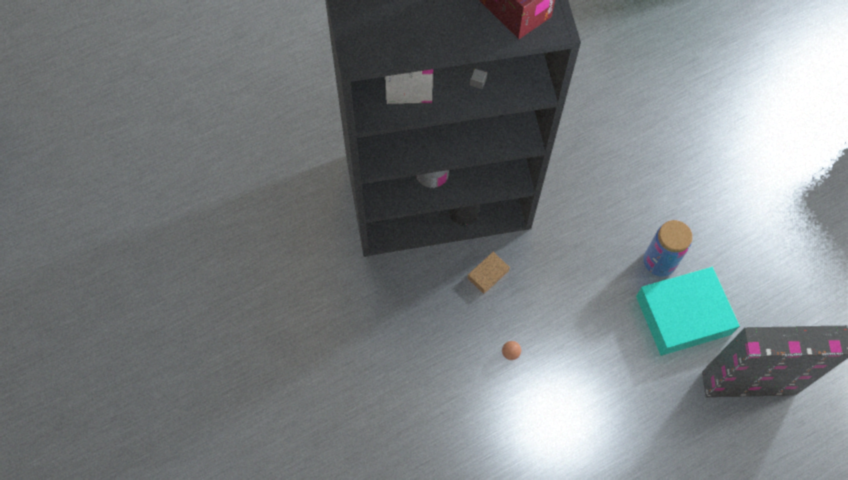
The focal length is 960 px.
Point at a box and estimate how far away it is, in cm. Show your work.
Location: (488, 272)
Endpoints: (475, 285), (502, 260)
Size in the image = √((502 - 475)² + (285 - 260)²) = 37 px
True size ≈ 8.0 cm
Distance = focal length × true size / size in the image = 960 × 8.0 / 37 = 207.6 cm
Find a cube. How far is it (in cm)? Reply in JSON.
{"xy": [478, 78], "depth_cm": 160.2}
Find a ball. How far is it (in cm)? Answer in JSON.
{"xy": [511, 350], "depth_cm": 192.6}
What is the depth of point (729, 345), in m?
1.779
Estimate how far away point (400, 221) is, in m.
2.069
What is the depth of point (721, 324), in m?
1.934
